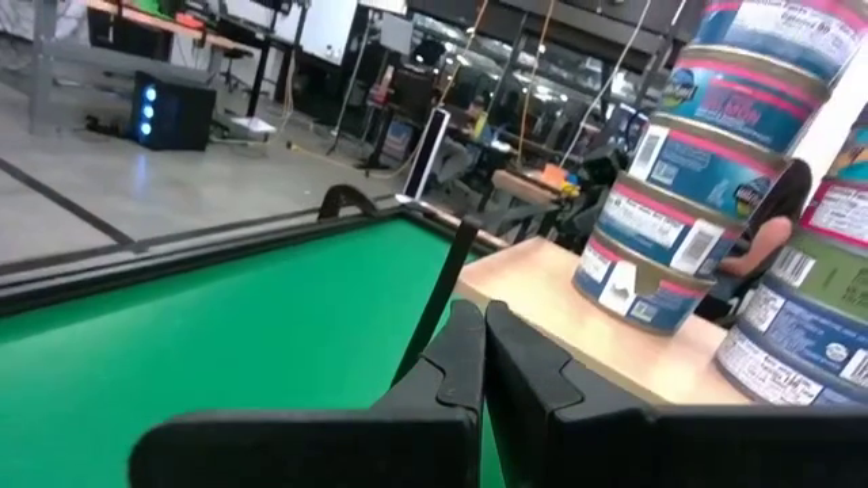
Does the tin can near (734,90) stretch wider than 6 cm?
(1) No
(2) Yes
(1)
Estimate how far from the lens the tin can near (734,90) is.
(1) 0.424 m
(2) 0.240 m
(2)
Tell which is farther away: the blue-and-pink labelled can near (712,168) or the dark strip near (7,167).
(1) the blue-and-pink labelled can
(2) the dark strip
(2)
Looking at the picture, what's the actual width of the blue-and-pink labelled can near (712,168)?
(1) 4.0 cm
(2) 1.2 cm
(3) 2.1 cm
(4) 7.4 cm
(1)
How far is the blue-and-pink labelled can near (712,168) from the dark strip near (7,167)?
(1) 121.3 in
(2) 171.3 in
(1)
